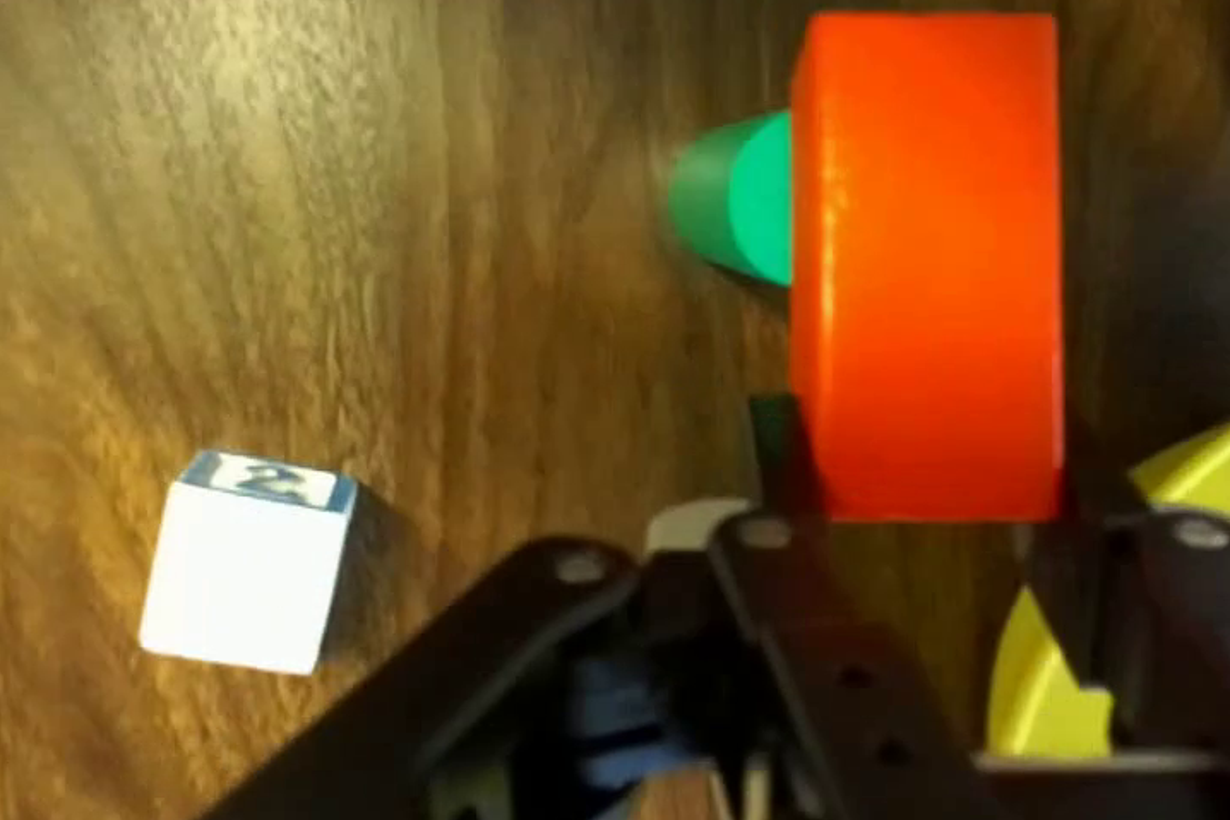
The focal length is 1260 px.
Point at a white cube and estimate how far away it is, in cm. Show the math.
Location: (252, 531)
Edges: (228, 663), (269, 460)
Apparent size = sqrt((269 - 228)^2 + (663 - 460)^2) = 207 px
Actual size: about 3.8 cm
Distance = focal length * actual size / apparent size = 1260 * 3.8 / 207 = 23.1 cm
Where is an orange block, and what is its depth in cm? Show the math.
Location: (922, 100)
Edges: (925, 16), (925, 521)
Apparent size = 521 - 16 = 505 px
Actual size: about 5.9 cm
Distance = focal length * actual size / apparent size = 1260 * 5.9 / 505 = 14.7 cm
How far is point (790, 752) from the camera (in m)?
0.094
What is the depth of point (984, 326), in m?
0.147
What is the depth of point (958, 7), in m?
0.260
